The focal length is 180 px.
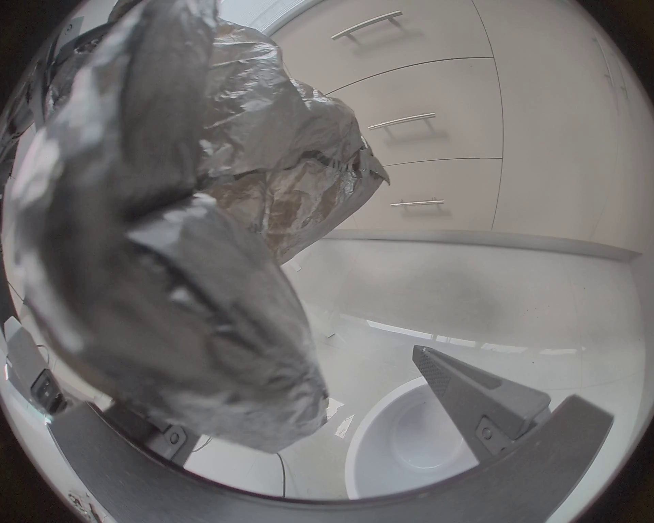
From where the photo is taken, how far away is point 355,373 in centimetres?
42.6

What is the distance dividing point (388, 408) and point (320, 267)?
626 millimetres

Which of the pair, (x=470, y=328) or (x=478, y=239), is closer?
(x=470, y=328)

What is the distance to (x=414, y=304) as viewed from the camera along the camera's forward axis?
48.8 centimetres

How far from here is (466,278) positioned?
1.512 ft

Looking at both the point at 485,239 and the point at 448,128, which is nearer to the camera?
the point at 448,128

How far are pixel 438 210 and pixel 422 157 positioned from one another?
0.541ft

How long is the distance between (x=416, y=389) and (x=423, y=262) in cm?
48.0

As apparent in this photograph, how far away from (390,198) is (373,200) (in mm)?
58

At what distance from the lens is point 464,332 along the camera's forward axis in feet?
1.215

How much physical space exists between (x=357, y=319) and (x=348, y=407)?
10.12 inches

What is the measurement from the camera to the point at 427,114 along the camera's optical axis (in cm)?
26.7

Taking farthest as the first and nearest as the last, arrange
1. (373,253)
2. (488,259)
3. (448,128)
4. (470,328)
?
1. (373,253)
2. (488,259)
3. (470,328)
4. (448,128)

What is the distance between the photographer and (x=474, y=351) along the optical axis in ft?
1.076

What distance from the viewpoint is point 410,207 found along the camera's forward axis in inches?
19.07

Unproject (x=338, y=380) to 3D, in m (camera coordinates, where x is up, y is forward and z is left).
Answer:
(-0.328, 0.430, -0.032)

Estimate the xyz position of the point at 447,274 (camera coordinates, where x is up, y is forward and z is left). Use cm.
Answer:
(-4.4, 49.9, -39.0)

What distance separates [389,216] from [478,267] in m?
0.343

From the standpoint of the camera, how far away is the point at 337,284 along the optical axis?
0.670m

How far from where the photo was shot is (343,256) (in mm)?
760

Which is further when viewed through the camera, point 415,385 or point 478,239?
point 478,239

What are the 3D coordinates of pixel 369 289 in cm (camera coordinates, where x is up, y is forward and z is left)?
(-9.8, 59.4, -14.7)

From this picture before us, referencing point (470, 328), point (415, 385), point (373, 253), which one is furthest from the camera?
point (373, 253)
